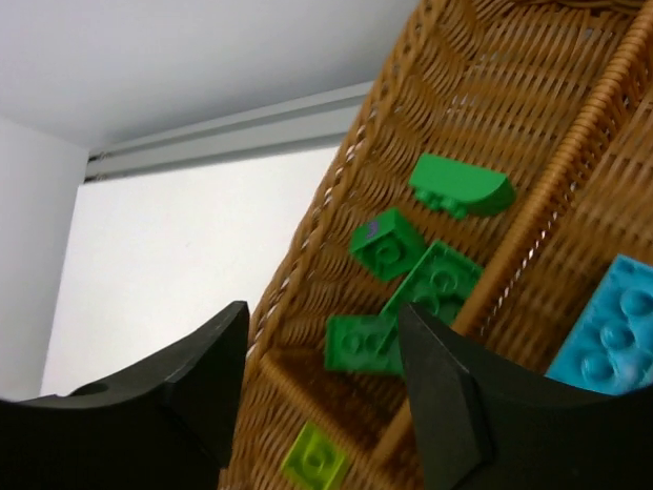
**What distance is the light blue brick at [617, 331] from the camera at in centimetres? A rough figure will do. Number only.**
17

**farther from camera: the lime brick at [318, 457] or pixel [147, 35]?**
pixel [147, 35]

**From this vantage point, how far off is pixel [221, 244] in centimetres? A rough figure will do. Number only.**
37

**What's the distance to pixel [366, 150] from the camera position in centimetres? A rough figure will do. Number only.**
23

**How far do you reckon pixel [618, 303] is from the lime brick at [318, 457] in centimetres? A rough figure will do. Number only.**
18

